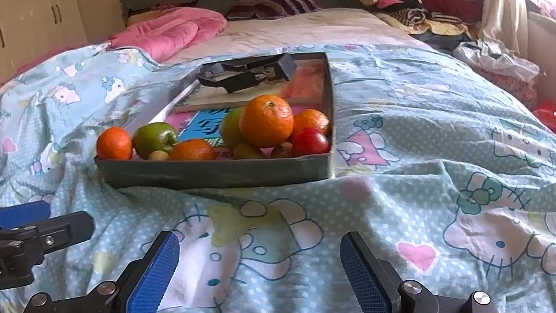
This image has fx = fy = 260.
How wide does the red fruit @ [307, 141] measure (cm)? 2.5 cm.
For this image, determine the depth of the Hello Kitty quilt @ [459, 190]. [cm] 15.5 cm.
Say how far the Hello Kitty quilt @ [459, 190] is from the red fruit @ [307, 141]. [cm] 12.6 cm.
